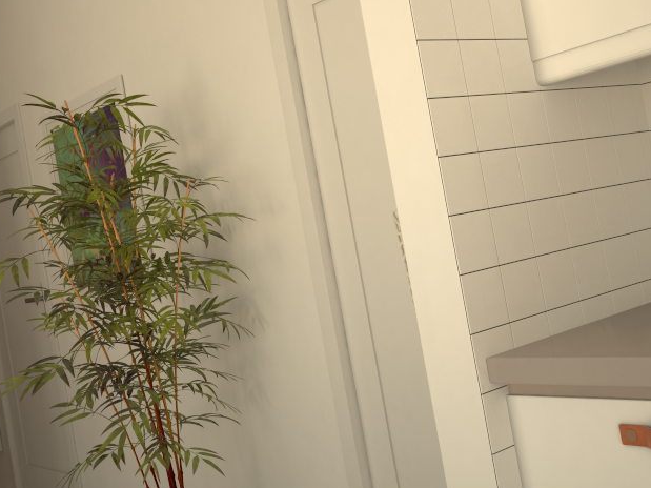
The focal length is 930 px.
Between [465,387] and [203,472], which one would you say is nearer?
[465,387]

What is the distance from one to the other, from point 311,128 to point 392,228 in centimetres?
43

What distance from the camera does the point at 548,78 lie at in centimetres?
163

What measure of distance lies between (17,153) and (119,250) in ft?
7.02

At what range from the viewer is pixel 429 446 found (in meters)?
2.58

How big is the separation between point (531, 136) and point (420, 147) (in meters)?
0.24

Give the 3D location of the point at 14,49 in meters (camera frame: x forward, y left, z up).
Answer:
(4.39, 1.46, 0.91)

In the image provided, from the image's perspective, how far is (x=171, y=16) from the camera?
10.6 ft

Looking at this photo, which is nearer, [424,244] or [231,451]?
[424,244]

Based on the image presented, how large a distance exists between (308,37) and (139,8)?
98cm

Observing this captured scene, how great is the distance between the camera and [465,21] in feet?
5.11

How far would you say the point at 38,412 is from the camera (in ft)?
16.0

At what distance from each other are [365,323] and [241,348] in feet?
2.12

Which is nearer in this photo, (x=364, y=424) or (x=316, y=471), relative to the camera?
(x=364, y=424)

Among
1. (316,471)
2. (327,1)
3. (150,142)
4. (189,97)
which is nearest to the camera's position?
(327,1)

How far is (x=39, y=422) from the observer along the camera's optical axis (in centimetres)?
489

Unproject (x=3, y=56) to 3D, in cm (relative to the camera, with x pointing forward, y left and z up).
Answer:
(451, 155, 91)

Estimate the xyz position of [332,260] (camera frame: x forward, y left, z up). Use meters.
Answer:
(2.78, -0.02, -0.05)

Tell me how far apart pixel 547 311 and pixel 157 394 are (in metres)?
1.60

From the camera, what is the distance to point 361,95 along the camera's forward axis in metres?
2.58

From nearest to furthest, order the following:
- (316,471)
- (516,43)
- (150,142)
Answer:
1. (516,43)
2. (316,471)
3. (150,142)

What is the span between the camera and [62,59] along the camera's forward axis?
3.99 meters

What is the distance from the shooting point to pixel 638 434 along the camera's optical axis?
133 cm
